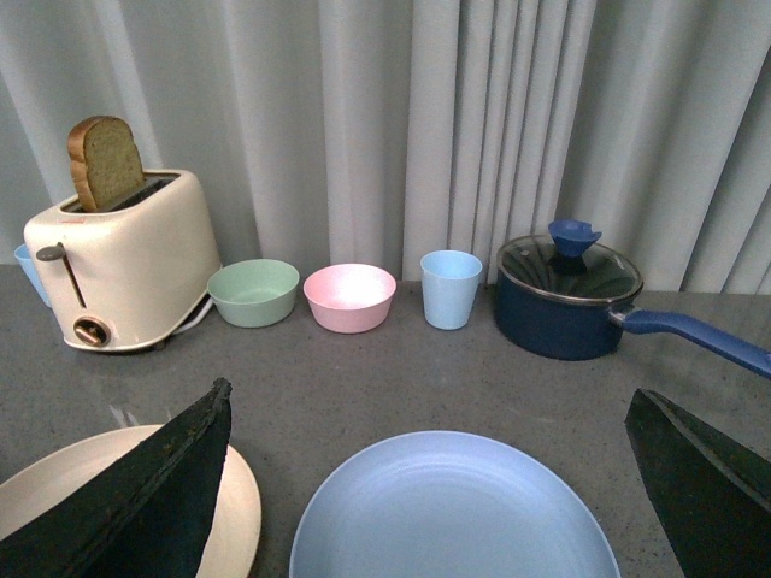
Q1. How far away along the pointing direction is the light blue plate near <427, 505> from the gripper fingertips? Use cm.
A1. 17.3

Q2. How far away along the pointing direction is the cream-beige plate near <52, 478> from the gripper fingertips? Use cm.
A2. 18.2

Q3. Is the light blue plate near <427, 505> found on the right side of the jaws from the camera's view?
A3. Yes

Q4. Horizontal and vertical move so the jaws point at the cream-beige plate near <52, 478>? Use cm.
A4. left: 27.9, then down: 25.2

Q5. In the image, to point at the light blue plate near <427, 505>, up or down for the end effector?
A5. down

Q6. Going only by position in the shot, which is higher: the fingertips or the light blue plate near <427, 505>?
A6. The fingertips

